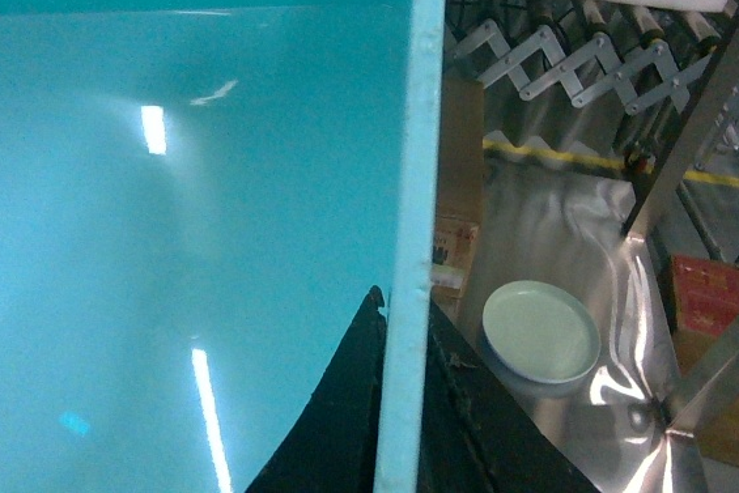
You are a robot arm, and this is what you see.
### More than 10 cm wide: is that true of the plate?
Yep.

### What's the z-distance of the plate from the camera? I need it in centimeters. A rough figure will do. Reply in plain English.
Depth: 85 cm.

